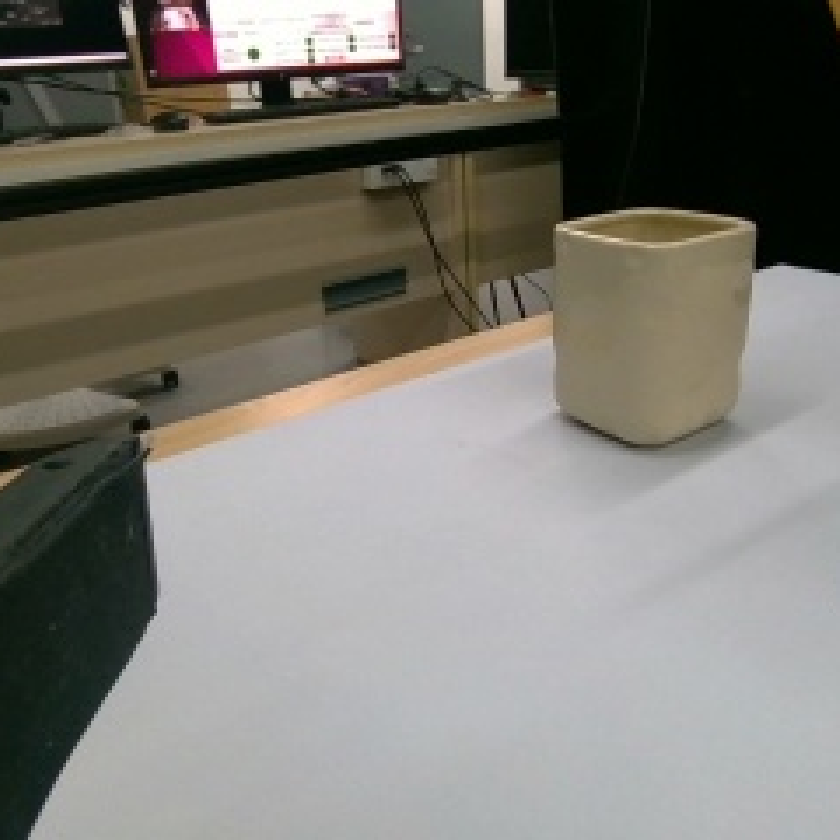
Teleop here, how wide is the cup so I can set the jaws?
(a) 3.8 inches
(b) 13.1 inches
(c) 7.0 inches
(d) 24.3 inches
a
